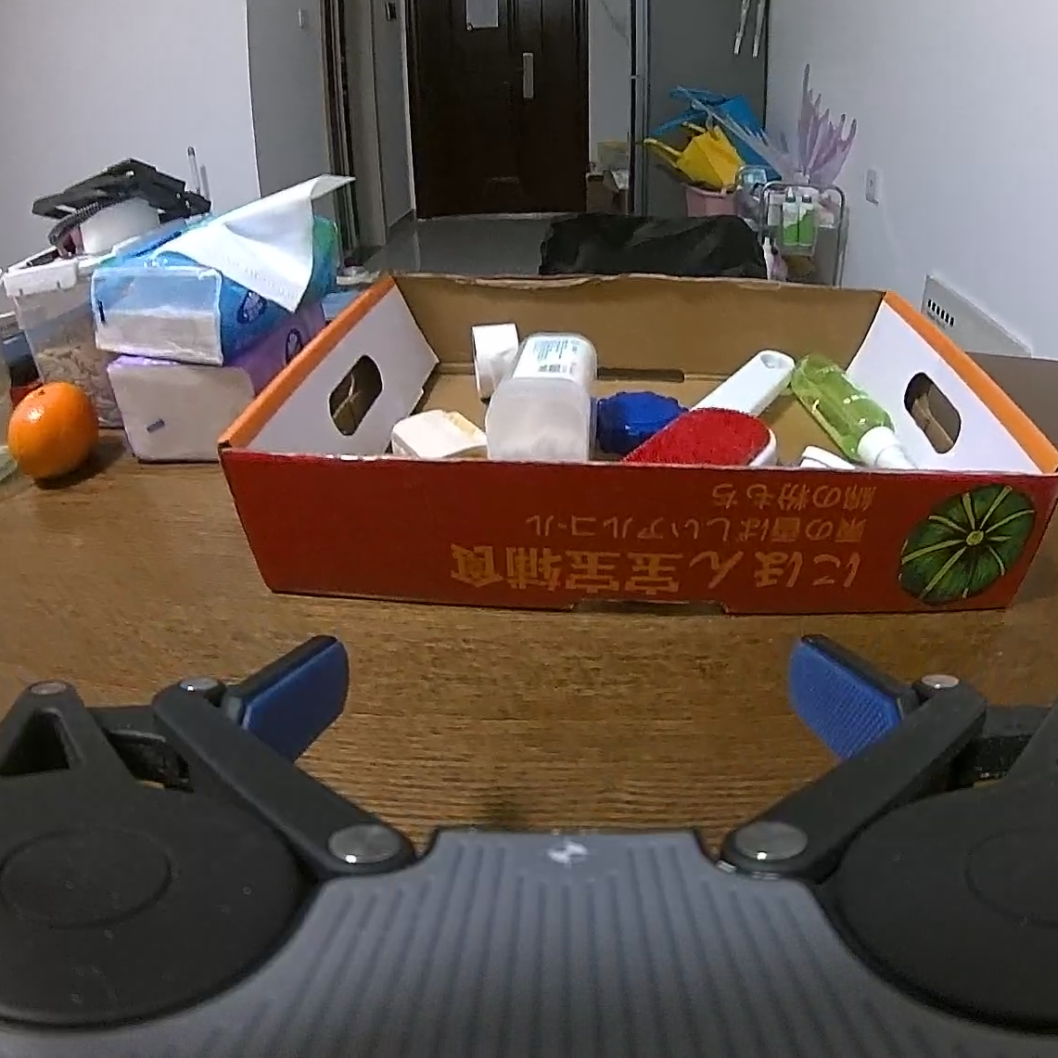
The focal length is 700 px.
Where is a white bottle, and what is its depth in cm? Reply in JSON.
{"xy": [540, 415], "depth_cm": 29.3}
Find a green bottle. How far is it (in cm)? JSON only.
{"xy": [844, 411], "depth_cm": 36.6}
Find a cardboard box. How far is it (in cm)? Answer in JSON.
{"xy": [339, 516], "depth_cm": 25.1}
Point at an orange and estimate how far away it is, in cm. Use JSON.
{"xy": [56, 427], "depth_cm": 34.2}
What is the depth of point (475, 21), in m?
3.847
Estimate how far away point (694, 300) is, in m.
0.432
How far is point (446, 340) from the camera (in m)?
0.457
